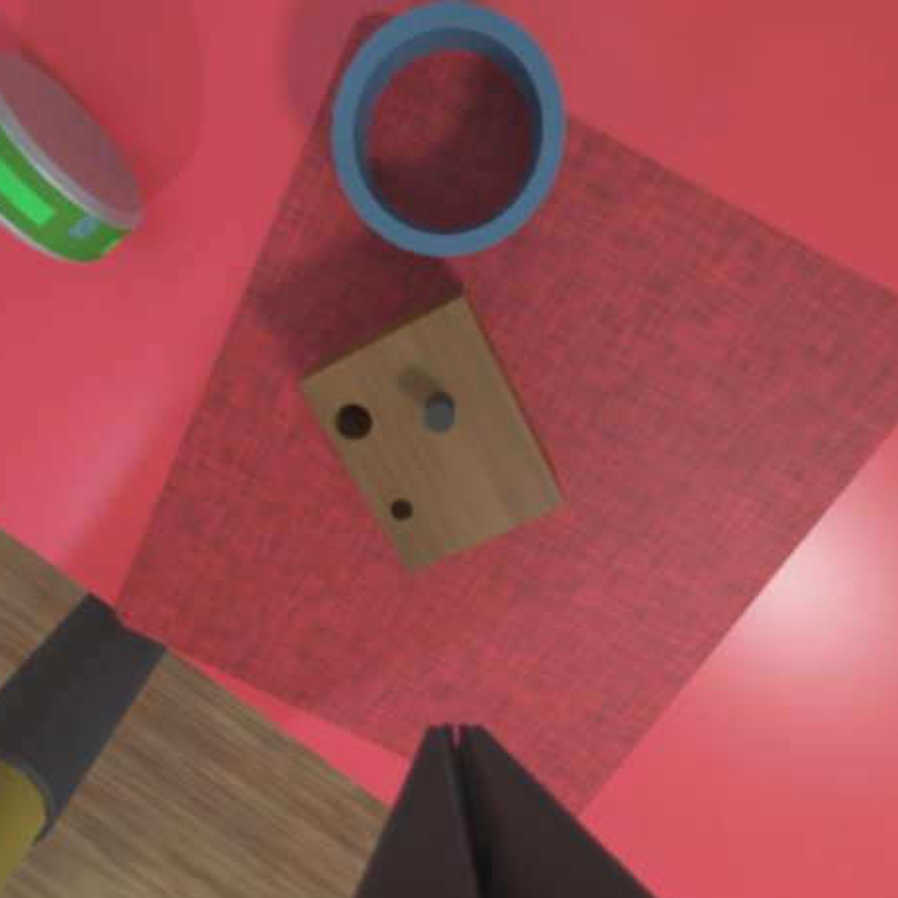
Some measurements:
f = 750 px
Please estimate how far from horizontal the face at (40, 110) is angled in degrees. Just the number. 90
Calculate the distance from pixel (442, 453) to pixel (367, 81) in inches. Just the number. 6
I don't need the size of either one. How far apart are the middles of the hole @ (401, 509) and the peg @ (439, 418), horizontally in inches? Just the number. 2
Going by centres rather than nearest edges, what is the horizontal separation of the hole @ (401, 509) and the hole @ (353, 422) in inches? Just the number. 2
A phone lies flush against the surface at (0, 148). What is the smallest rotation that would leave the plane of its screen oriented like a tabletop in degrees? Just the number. 0
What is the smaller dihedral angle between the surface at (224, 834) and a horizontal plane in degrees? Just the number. 90
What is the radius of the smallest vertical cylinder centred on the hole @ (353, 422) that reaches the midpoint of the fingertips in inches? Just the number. 2
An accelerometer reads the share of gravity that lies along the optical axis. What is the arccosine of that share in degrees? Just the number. 19
